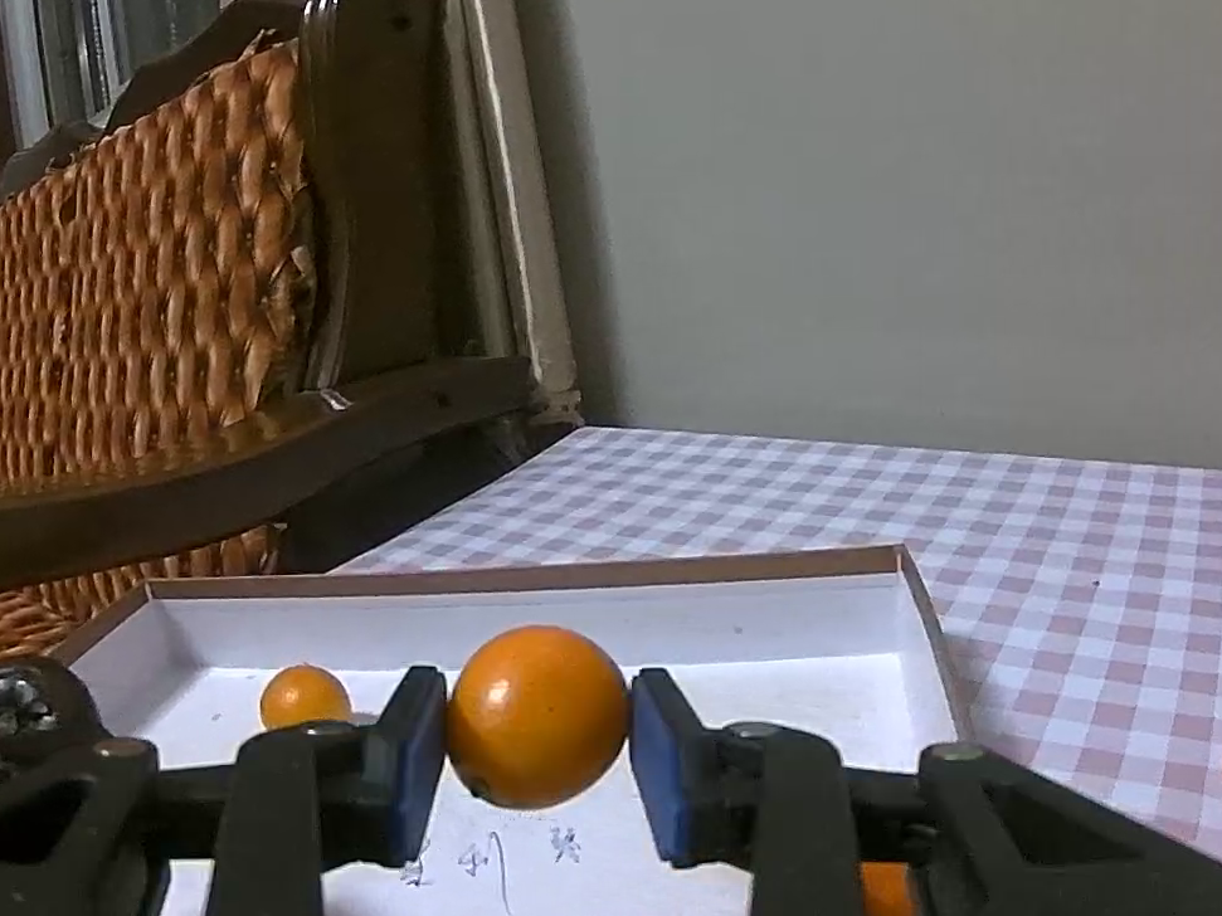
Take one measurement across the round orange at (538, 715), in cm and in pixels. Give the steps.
Physical size ≈ 2.8 cm
Endpoints: (538, 627), (538, 807)
Apparent size = 807 - 627 = 180 px
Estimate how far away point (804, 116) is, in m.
0.581
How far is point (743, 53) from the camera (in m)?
0.594
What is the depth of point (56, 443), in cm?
96.5
